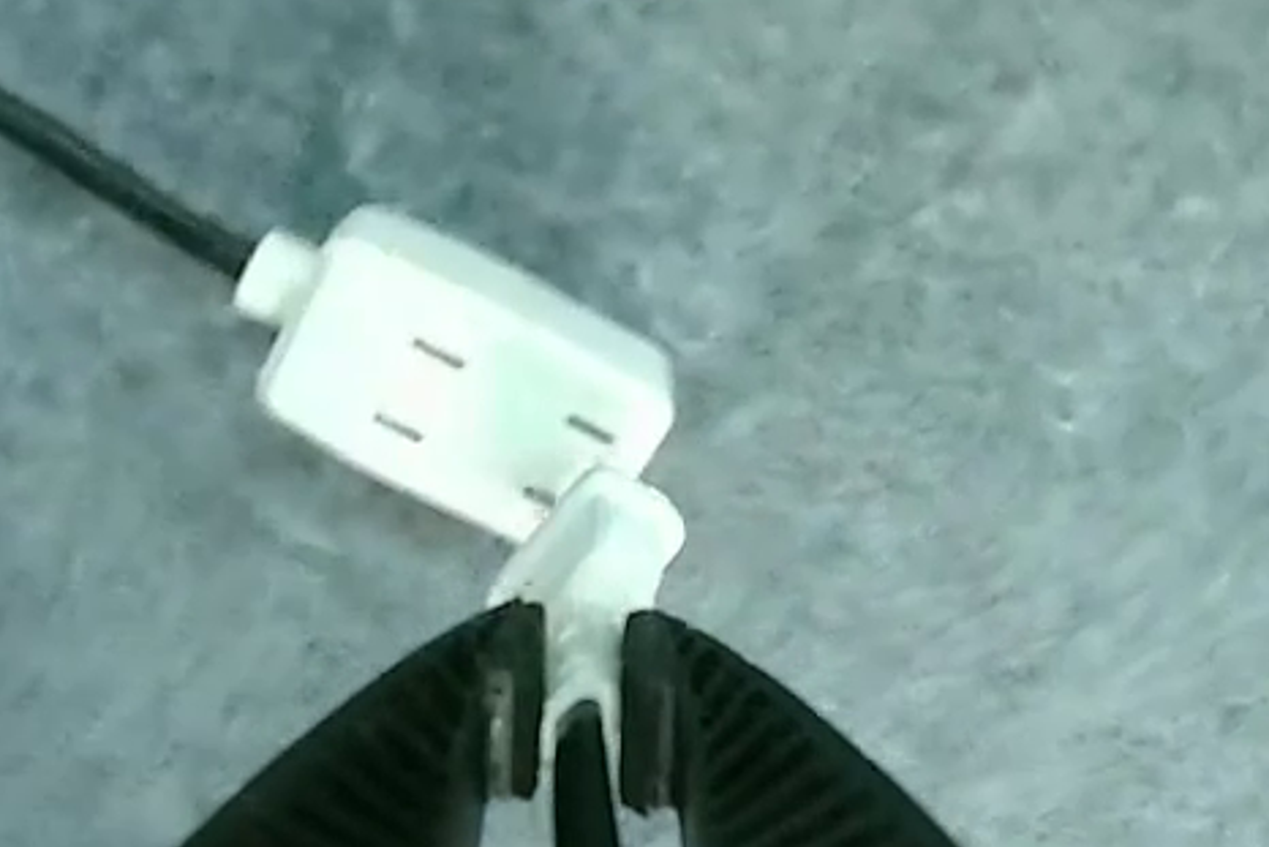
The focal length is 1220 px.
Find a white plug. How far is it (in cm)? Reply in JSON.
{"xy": [445, 371], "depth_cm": 15.4}
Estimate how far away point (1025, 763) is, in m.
0.202
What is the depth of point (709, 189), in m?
0.164
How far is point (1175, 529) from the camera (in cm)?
18.3
